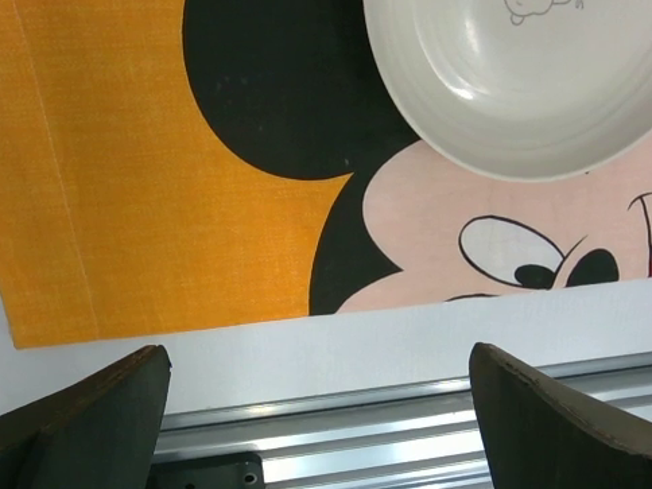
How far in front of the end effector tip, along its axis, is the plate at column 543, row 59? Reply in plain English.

Projected onto the approach axis, the distance from the fingertips to the plate comes to 19.4 cm.

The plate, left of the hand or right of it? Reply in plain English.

With respect to the fingers, the plate is located on the right.

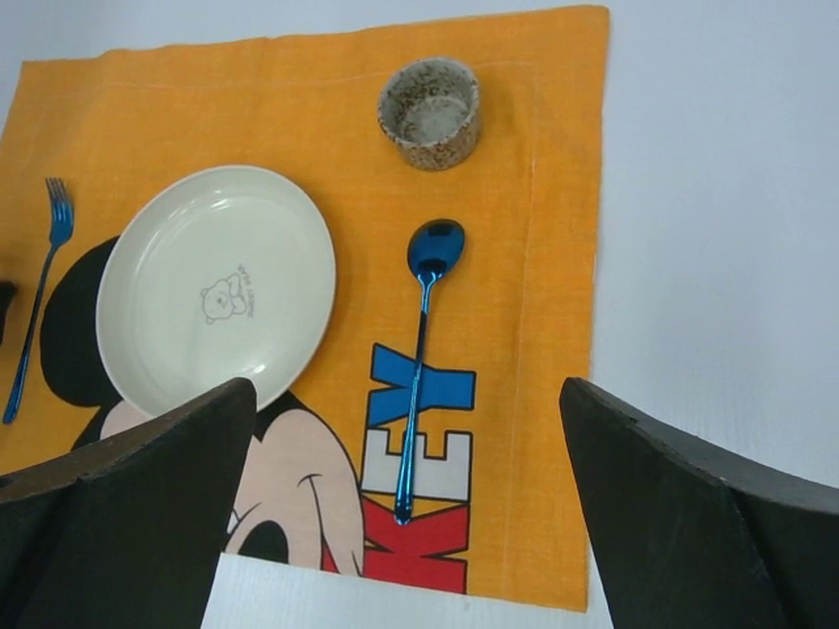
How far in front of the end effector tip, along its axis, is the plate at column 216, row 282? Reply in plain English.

Projected onto the approach axis, the distance from the fingertips to the plate at column 216, row 282 comes to 19.8 cm.

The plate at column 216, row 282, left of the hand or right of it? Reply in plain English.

With respect to the fingers, the plate at column 216, row 282 is located on the left.

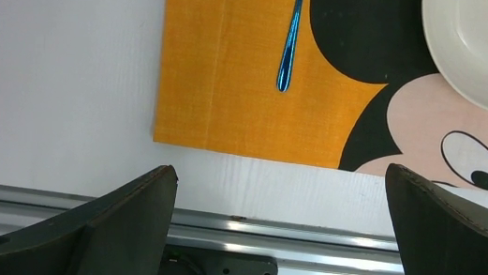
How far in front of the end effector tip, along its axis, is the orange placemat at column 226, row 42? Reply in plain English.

Projected onto the approach axis, the distance from the fingertips to the orange placemat at column 226, row 42 comes to 17.3 cm.

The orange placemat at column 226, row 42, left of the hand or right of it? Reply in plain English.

With respect to the fingers, the orange placemat at column 226, row 42 is located on the left.

